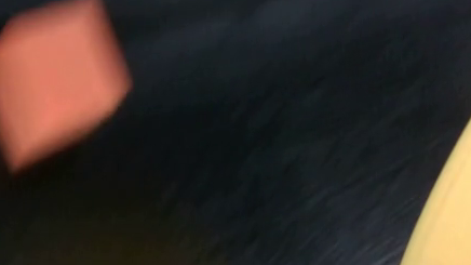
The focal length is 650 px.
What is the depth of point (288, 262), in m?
0.331
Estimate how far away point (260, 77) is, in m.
0.357
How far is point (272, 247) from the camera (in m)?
0.330
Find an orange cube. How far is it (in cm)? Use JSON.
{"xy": [54, 78], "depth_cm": 27.2}
